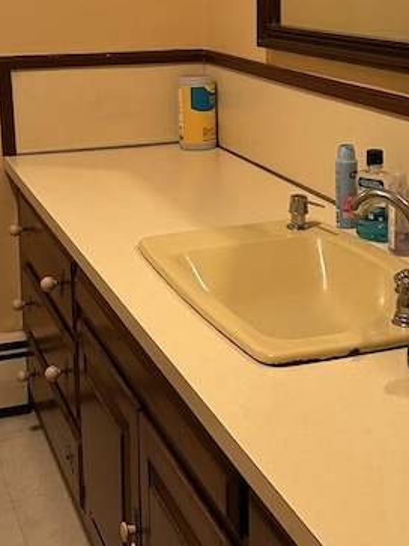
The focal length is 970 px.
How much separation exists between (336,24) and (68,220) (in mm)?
687

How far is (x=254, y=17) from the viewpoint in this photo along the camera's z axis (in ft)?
8.01

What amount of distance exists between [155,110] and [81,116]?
8.5 inches

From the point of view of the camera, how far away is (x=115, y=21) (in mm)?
2719

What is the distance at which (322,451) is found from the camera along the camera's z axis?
41.6 inches

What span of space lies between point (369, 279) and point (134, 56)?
53.3 inches

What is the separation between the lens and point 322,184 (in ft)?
6.91

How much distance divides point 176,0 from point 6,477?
139 cm

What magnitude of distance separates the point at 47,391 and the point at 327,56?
44.8 inches

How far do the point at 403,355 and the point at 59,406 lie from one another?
1250 millimetres

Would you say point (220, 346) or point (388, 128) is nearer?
point (220, 346)

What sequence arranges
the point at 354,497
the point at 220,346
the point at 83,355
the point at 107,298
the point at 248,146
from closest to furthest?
the point at 354,497 < the point at 220,346 < the point at 107,298 < the point at 83,355 < the point at 248,146

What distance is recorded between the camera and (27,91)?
8.81 feet

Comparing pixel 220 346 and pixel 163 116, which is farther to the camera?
pixel 163 116

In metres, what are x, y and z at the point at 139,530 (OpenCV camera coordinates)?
(-0.11, 0.42, 1.66)

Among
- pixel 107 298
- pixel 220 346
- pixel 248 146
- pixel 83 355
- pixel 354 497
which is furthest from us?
pixel 248 146

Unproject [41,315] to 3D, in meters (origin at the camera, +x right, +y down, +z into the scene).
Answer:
(-0.41, 0.10, 2.50)

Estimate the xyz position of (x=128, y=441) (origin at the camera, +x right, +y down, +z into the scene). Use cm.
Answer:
(-13, 28, 169)

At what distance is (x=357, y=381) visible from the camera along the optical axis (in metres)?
1.23

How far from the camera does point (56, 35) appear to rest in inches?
105

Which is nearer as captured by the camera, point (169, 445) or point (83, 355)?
point (169, 445)

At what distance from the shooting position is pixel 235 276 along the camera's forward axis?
1.75m

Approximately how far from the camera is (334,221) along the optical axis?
1906mm
